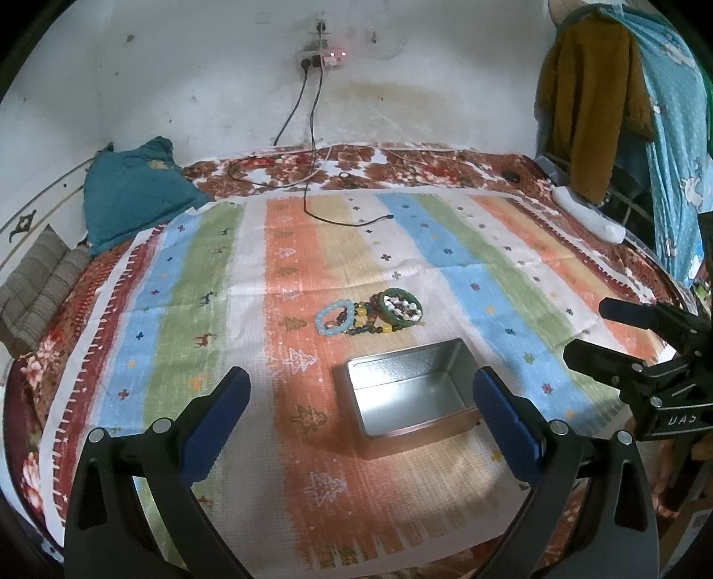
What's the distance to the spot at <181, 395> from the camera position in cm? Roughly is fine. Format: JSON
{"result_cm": 27}

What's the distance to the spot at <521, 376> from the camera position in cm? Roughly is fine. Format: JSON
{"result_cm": 33}

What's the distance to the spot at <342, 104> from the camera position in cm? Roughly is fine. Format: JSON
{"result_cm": 88}

